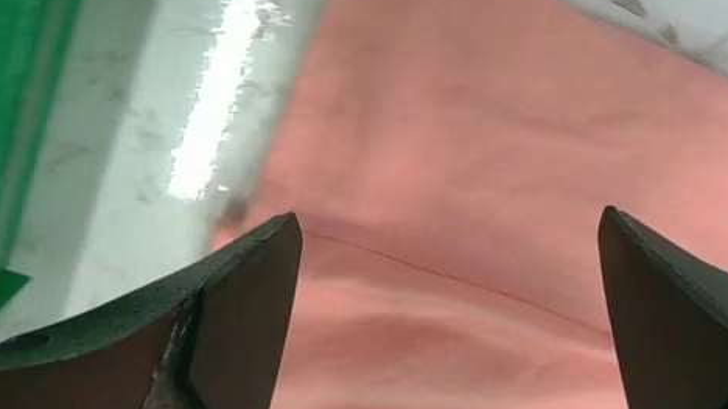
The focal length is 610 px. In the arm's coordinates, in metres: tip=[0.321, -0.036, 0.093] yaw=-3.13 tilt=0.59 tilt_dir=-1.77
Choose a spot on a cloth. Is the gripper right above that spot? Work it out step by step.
Cloth: at (467, 123)
Going straight down, the gripper lands at: (418, 138)
Offset right in the picture ≈ 0.018 m
Offset up in the picture ≈ 0.005 m
Picture right, in the arm's axes = (cos(yaw), sin(yaw)) = (cos(-3.13), sin(-3.13)) = (-1.000, -0.012)
Picture up, in the arm's axes = (-sin(yaw), cos(yaw)) = (0.012, -1.000)
Move = offset right · picture right + offset up · picture up = 0.018 · (-1.000, -0.012) + 0.005 · (0.012, -1.000) = (-0.018, -0.005) m
New position = tip + move = (0.321, -0.036) + (-0.018, -0.005) = (0.303, -0.041) m
Distance to move = √((-0.018)² + (-0.005)²) = 0.019 m
Lined up (within 0.02 m)? 0.019 < 0.02, so yes
